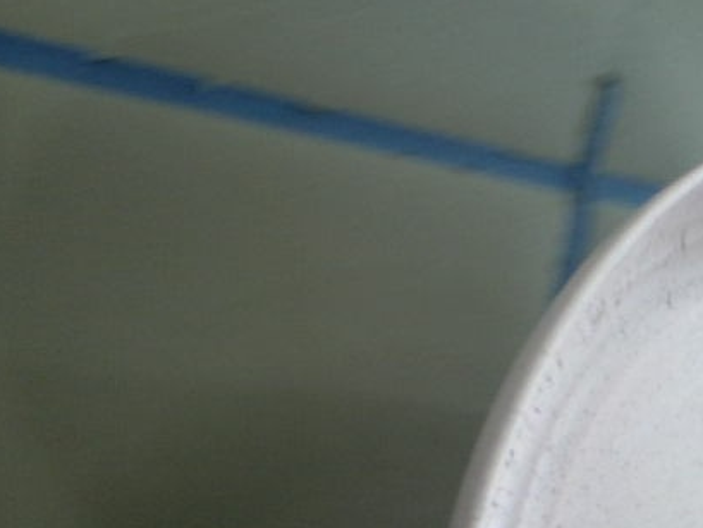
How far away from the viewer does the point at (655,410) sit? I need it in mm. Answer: Looks like 192 millimeters.
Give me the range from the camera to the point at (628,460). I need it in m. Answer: The depth is 0.188 meters.
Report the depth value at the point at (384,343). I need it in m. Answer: Somewhere near 0.256 meters.
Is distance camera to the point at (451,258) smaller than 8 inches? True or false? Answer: false
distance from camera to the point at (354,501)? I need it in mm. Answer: It's roughly 254 millimeters from the lens.
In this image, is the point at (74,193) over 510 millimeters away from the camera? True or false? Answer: false
